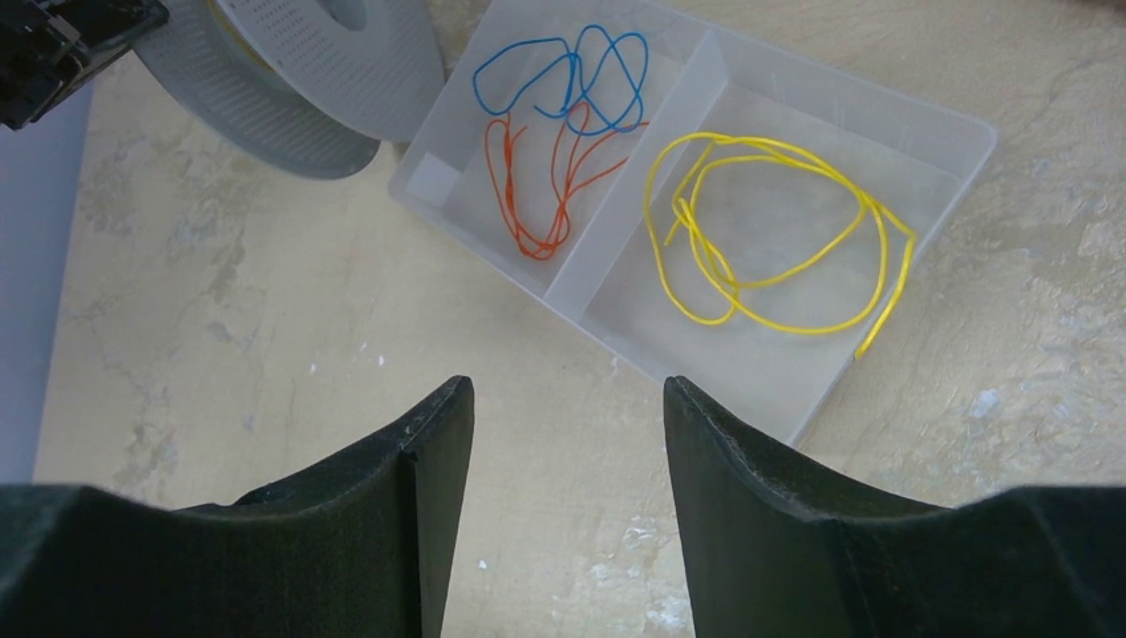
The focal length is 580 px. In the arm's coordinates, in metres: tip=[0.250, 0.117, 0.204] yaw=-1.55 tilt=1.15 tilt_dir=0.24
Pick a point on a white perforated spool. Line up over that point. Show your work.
White perforated spool: at (251, 109)
Spot straight below the gripper: (723, 417)
Gap right in the picture ≈ -0.240 m
Gap up in the picture ≈ 0.182 m
Picture right, in the arm's axes = (cos(yaw), sin(yaw)) = (cos(-1.55), sin(-1.55)) = (0.021, -1.000)
Picture up, in the arm's axes = (-sin(yaw), cos(yaw)) = (1.000, 0.021)
Move = gap right × picture right + gap up × picture up = -0.240 × (0.021, -1.000) + 0.182 × (1.000, 0.021) = (0.177, 0.244) m
Target = tip + move = (0.250, 0.117) + (0.177, 0.244) = (0.427, 0.361) m
Length of the move = √(0.177² + 0.244²) = 0.301 m
Already lined up (within 0.02 m)? 0.301 ≥ 0.02, so no
